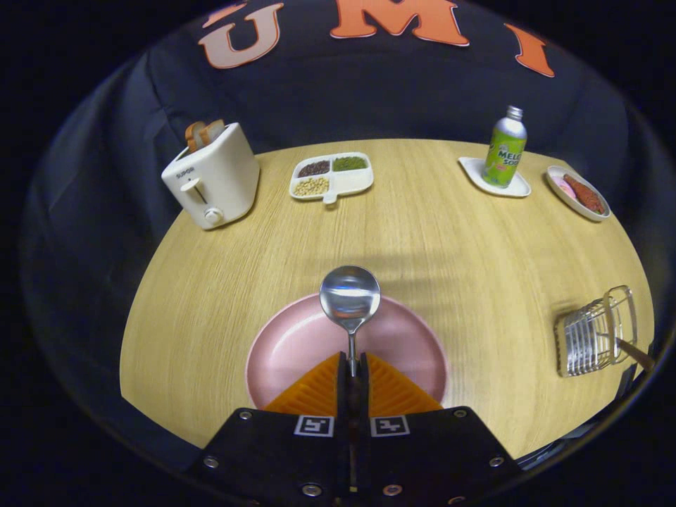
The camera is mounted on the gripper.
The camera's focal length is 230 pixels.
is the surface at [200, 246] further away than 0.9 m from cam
nope
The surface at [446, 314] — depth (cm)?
~23.3 cm
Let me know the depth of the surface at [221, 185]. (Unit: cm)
~33.7 cm
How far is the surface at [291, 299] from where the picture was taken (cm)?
~28.3 cm
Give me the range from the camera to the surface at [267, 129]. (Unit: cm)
~62.8 cm
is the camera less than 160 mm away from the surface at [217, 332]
nope
